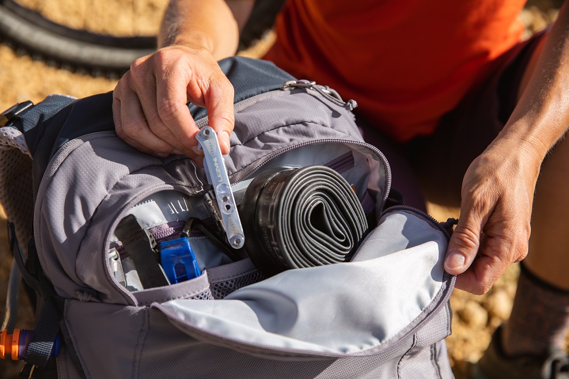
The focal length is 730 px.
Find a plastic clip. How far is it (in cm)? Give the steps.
Location: (178, 260)
Endpoints: (169, 241), (188, 279)
Apparent size = √((188 - 169)² + (279 - 241)²) = 42 px
Physical size ≈ 3.1 cm
Distance from the camera = focal length × physical size / apparent size = 730 × 3.1 / 42 = 53.9 cm
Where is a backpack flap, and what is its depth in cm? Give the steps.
Location: (335, 299)
Endpoints: (187, 333), (442, 269)
Apparent size = √((442 - 187)² + (333 - 269)²) = 263 px
Physical size ≈ 18.1 cm
Distance from the camera = focal length × physical size / apparent size = 730 × 18.1 / 263 = 50.2 cm
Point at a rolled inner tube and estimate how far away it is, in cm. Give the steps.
Location: (301, 219)
Endpoints: (243, 224), (364, 214)
Apparent size = √((364 - 243)² + (224 - 214)²) = 121 px
Physical size ≈ 9.0 cm
Distance from the camera = focal length × physical size / apparent size = 730 × 9.0 / 121 = 54.3 cm
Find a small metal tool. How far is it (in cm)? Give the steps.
Location: (221, 186)
Endpoints: (204, 126), (238, 247)
Apparent size = √((238 - 204)² + (247 - 126)²) = 126 px
Physical size ≈ 9.1 cm
Distance from the camera = focal length × physical size / apparent size = 730 × 9.1 / 126 = 52.7 cm
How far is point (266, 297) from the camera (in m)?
0.507
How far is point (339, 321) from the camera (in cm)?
50.1
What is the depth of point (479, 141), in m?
0.730
